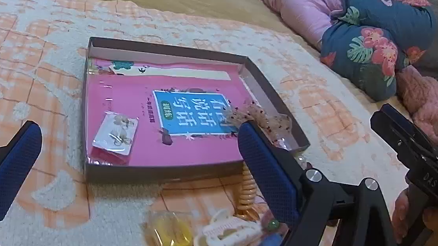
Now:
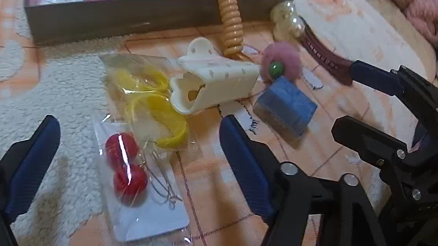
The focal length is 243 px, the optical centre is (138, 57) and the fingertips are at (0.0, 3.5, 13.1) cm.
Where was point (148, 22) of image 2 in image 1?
[180, 178]
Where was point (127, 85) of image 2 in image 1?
[162, 240]
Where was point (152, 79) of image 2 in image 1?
[181, 236]
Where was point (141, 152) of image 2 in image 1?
out of view
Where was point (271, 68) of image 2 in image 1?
[270, 223]
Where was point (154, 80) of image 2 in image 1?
[182, 237]
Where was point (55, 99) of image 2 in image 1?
[103, 237]
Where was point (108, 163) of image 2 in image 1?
out of view
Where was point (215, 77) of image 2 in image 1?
out of view
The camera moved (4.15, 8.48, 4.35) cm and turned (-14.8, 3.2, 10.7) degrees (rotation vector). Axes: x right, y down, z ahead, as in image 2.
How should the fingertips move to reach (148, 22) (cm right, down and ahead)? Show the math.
Same point in image 1: (180, 178)
Lens distortion: too large to triangulate
Estimated depth: about 21.0 cm
Right of the camera = (x - centre x) * depth / focal length = (148 - 138) * 21.0 / 243 = 0.9 cm
Down from the camera = (y - centre y) * depth / focal length = (22 - 57) * 21.0 / 243 = -3.0 cm
Offset = (right, down, depth) - fingertips = (0.9, -3.0, 21.0) - (0.0, 3.5, 13.1) = (0.9, -6.5, 7.9) cm
Is that point where the fingertips would close? no
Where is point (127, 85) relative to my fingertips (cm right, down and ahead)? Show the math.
Same point in image 1: (162, 240)
Lens distortion: too large to triangulate
Estimated depth: about 15.0 cm
Right of the camera = (x - centre x) * depth / focal length = (127 - 138) * 15.0 / 243 = -0.7 cm
Down from the camera = (y - centre y) * depth / focal length = (85 - 57) * 15.0 / 243 = 1.7 cm
Offset = (right, down, depth) - fingertips = (-0.7, 1.7, 15.0) - (0.0, 3.5, 13.1) = (-0.7, -1.8, 1.9) cm
Is that point where the fingertips would close? no
